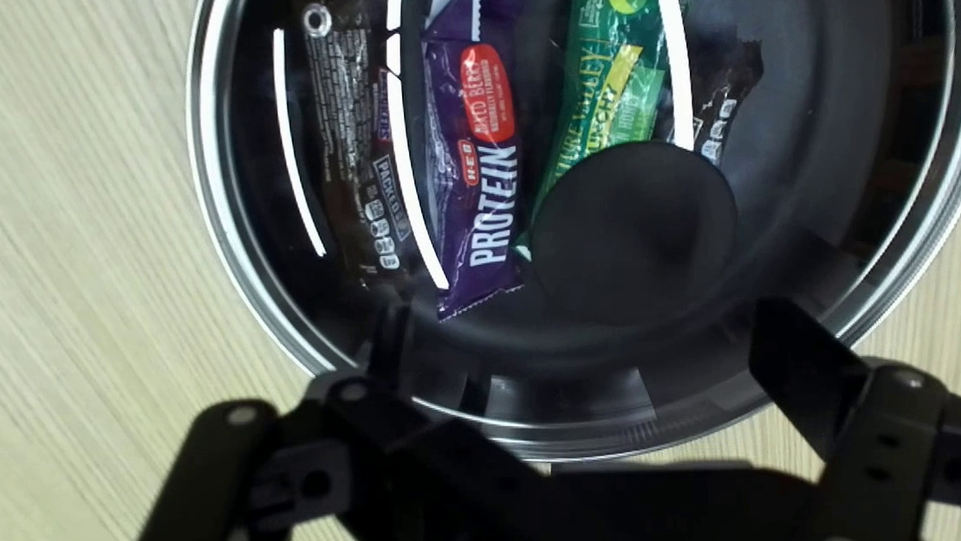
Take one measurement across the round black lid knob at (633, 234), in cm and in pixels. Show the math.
True size ~ 5.7 cm
Edges: (535, 217), (731, 251)
Apparent size = sqrt((731 - 535)**2 + (251 - 217)**2) = 199 px
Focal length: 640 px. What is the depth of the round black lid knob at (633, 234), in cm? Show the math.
Depth = focal length * true size / apparent size = 640 * 5.7 / 199 = 18.3 cm
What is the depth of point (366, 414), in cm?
11.0
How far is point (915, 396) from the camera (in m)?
0.113
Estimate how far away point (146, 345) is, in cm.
34.1
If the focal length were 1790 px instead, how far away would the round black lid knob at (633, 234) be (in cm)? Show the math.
Depth = focal length * true size / apparent size = 1790 * 5.7 / 199 = 51.3 cm
